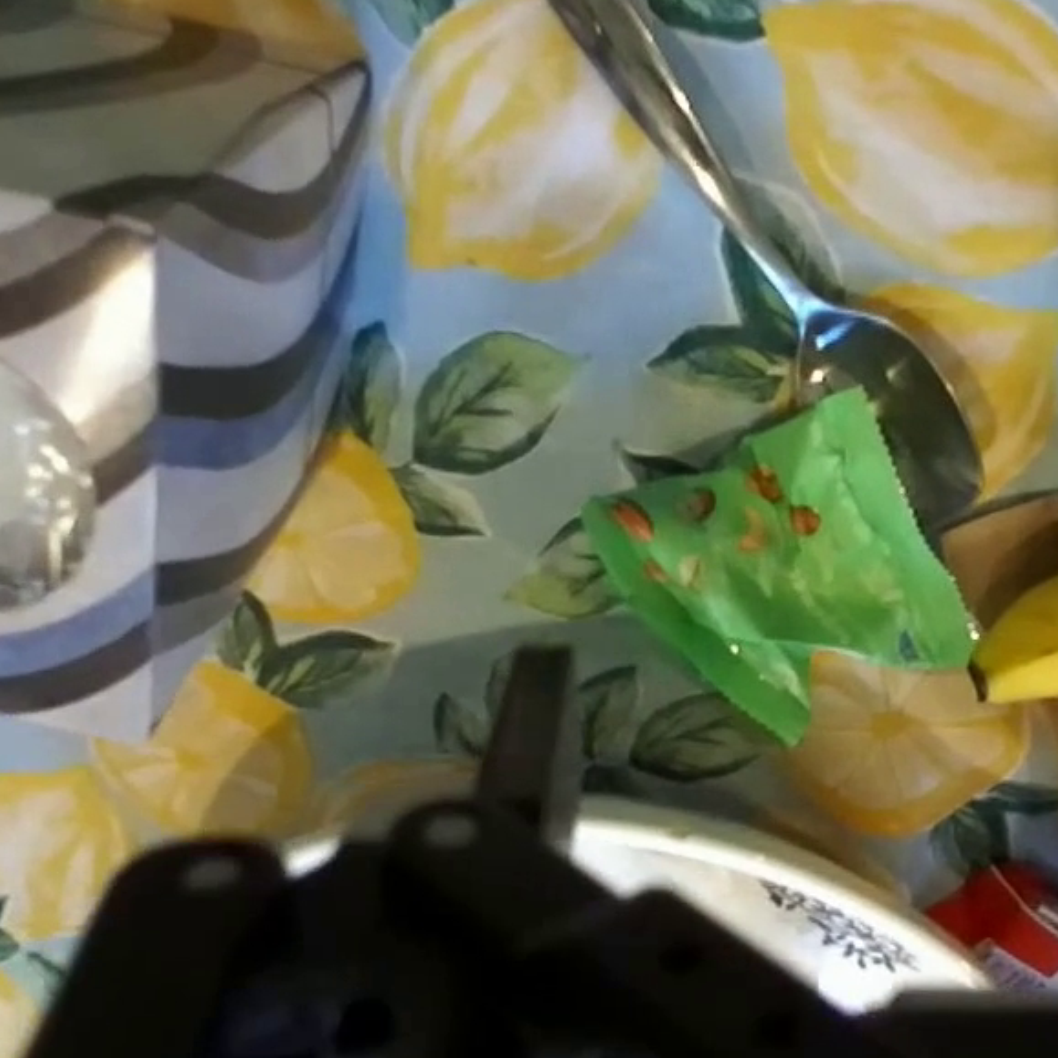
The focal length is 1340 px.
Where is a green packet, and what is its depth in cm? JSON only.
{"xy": [772, 565], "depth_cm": 35.6}
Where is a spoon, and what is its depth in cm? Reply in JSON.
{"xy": [854, 355], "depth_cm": 34.5}
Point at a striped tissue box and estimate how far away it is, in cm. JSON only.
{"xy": [50, 163], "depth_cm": 23.0}
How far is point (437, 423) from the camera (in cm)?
37.7
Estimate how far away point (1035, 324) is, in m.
0.346
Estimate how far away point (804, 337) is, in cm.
34.9
